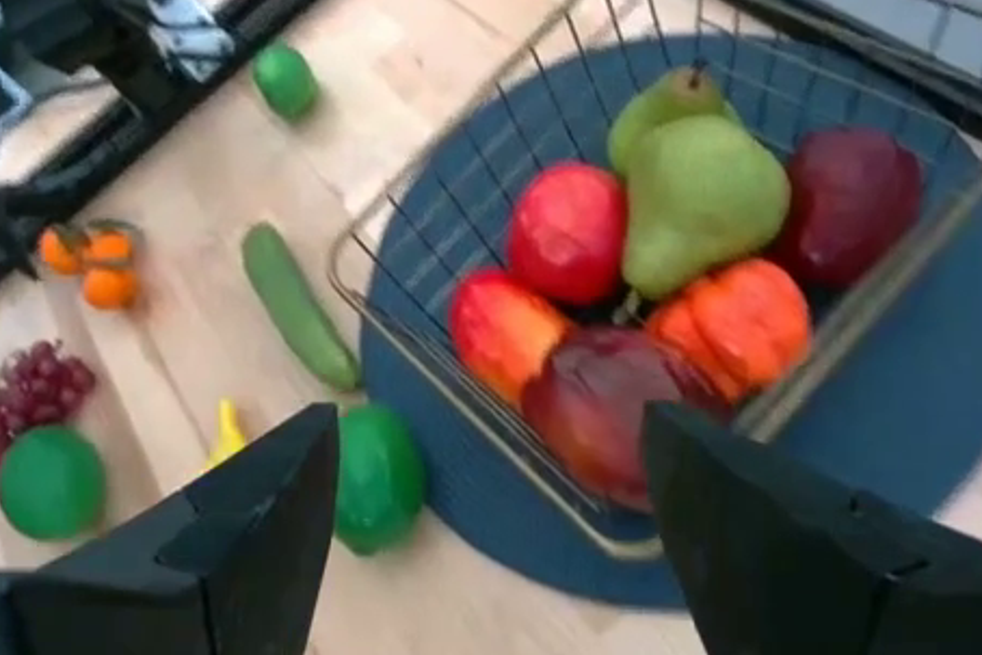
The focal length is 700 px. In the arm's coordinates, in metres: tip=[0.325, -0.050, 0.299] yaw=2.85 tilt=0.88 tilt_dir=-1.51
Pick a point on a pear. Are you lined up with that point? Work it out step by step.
Pear: at (708, 178)
Going straight down, the gripper lands at: (637, 553)
Gap right in the image ≈ 0.052 m
Gap up in the image ≈ 0.171 m
Image right, in the arm's axes = (cos(yaw), sin(yaw)) = (cos(2.85), sin(2.85)) = (-0.958, 0.287)
Image up, in the arm's axes = (-sin(yaw), cos(yaw)) = (-0.287, -0.958)
Move = gap right × image right + gap up × image up = 0.052 × (-0.958, 0.287) + 0.171 × (-0.287, -0.958) = (-0.099, -0.149) m
New position = tip + move = (0.325, -0.050) + (-0.099, -0.149) = (0.226, -0.199) m
Length of the move = √((-0.099)² + (-0.149)²) = 0.179 m
Lined up (within 0.02 m)? 0.179 ≥ 0.02, so no
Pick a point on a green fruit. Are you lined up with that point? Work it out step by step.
Green fruit: at (381, 487)
Going straight down, the gripper lands at: (637, 553)
Gap right in the image ≈ -0.139 m
Gap up in the image ≈ 0.046 m
Image right, in the arm's axes = (cos(yaw), sin(yaw)) = (cos(2.85), sin(2.85)) = (-0.958, 0.287)
Image up, in the arm's axes = (-sin(yaw), cos(yaw)) = (-0.287, -0.958)
Move = gap right × image right + gap up × image up = -0.139 × (-0.958, 0.287) + 0.046 × (-0.287, -0.958) = (0.120, -0.084) m
New position = tip + move = (0.325, -0.050) + (0.120, -0.084) = (0.445, -0.134) m
Length of the move = √(0.120² + (-0.084)²) = 0.146 m
Lined up (within 0.02 m)? 0.146 ≥ 0.02, so no
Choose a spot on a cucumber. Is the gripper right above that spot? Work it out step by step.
Cucumber: at (280, 284)
Going straight down, the gripper lands at: (637, 553)
Gap right in the image ≈ -0.232 m
Gap up in the image ≈ 0.199 m
Image right, in the arm's axes = (cos(yaw), sin(yaw)) = (cos(2.85), sin(2.85)) = (-0.958, 0.287)
Image up, in the arm's axes = (-sin(yaw), cos(yaw)) = (-0.287, -0.958)
Move = gap right × image right + gap up × image up = -0.232 × (-0.958, 0.287) + 0.199 × (-0.287, -0.958) = (0.165, -0.257) m
New position = tip + move = (0.325, -0.050) + (0.165, -0.257) = (0.490, -0.307) m
Length of the move = √(0.165² + (-0.257)²) = 0.305 m
Lined up (within 0.02 m)? 0.305 ≥ 0.02, so no
